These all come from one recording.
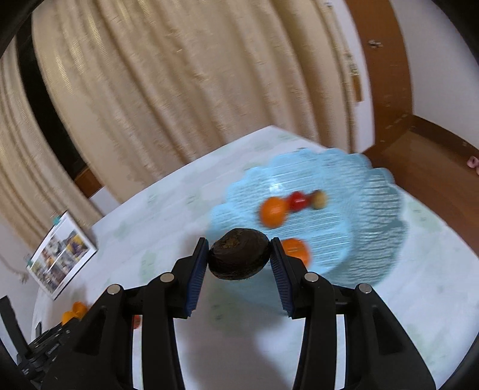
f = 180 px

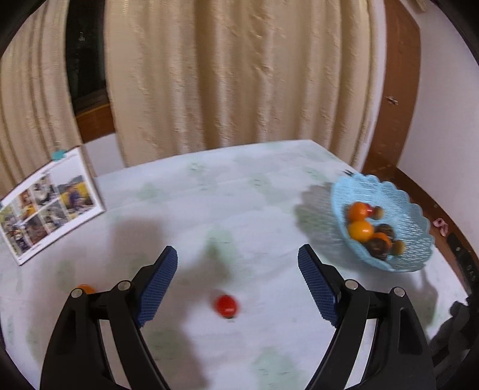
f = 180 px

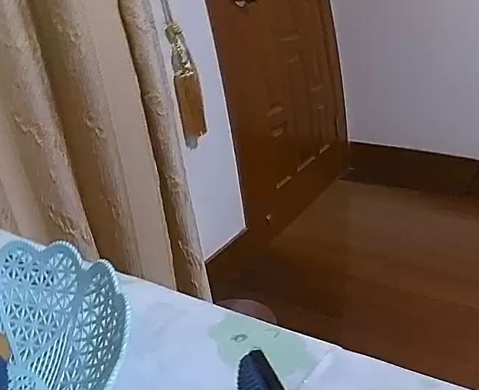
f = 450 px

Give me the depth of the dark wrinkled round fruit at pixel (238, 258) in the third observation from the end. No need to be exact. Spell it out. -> Four inches
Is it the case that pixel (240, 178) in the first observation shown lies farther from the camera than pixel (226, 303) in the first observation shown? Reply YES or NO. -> YES
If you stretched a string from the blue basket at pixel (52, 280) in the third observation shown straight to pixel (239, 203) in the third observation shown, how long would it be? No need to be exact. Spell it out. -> Fifty-three inches
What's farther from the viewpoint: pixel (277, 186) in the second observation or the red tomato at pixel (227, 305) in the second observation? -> Pixel (277, 186) in the second observation
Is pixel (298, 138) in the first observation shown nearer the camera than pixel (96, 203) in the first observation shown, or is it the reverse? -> Pixel (298, 138) in the first observation shown
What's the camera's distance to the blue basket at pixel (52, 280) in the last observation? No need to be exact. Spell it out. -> Nine inches
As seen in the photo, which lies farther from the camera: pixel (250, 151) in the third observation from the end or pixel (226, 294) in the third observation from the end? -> Pixel (250, 151) in the third observation from the end
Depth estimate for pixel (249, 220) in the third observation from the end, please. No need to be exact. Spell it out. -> Ten inches
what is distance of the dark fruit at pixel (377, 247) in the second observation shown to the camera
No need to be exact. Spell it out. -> Seven inches
